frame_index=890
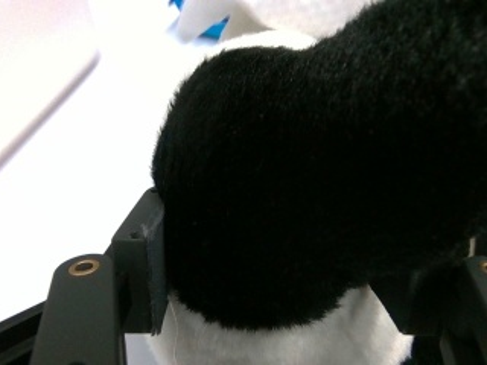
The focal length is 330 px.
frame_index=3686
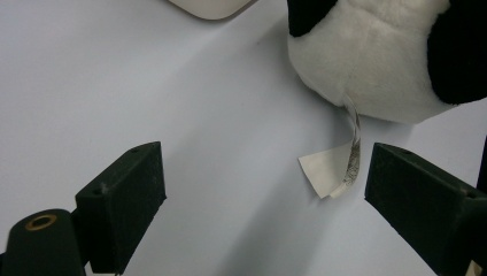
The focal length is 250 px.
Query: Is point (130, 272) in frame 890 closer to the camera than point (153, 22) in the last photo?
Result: yes
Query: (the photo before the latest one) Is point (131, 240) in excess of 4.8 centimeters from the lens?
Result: yes
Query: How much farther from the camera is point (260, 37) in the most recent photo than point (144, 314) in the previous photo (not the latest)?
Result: 16.4 centimeters
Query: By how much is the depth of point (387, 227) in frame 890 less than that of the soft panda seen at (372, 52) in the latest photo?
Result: 8.2 centimeters
